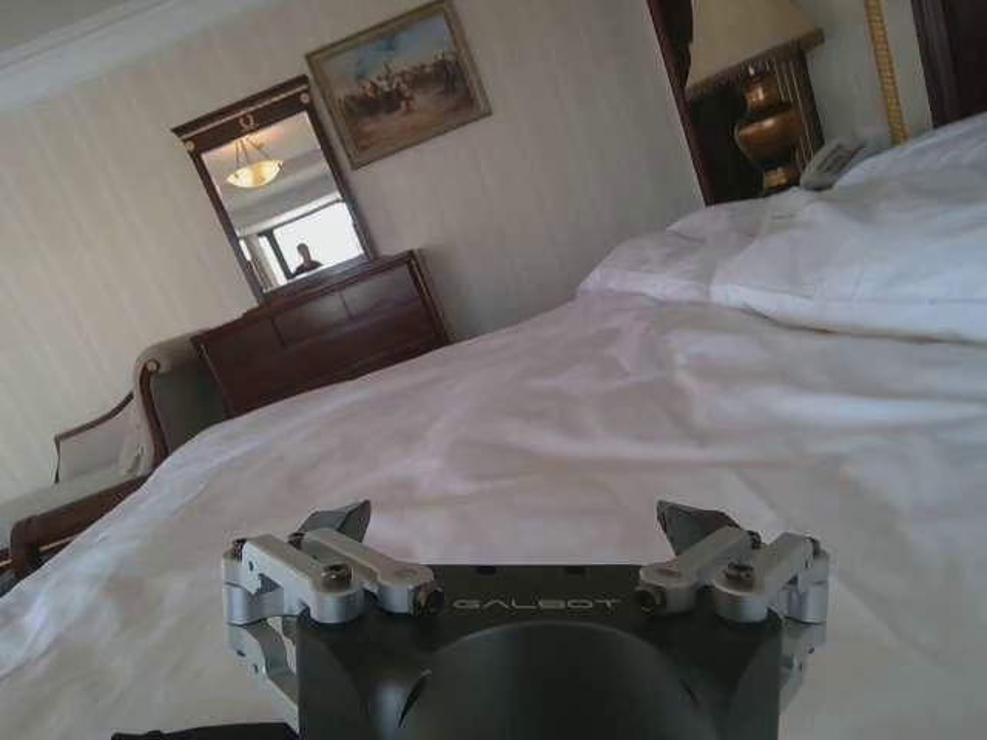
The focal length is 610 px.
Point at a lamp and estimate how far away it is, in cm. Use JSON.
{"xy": [252, 176], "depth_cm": 313.3}
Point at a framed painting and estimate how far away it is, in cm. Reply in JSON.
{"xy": [398, 84], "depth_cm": 309.6}
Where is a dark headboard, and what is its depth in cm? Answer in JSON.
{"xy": [950, 26], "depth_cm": 142.7}
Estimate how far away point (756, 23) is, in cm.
183.1
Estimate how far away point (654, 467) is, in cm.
48.6
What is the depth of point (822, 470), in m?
0.399
